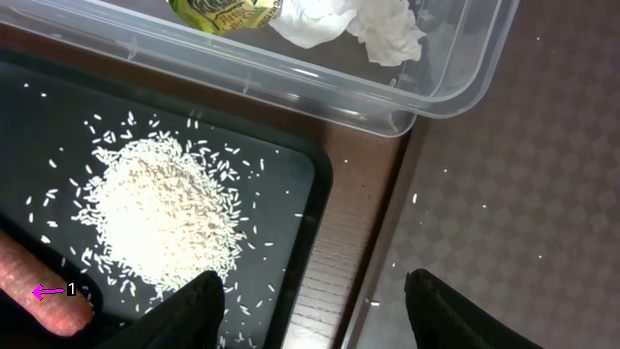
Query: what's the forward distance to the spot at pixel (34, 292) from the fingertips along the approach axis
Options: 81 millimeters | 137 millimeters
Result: 81 millimeters
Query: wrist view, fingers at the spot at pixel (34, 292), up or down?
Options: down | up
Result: down
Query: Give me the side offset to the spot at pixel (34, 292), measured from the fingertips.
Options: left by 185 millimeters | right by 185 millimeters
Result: left by 185 millimeters
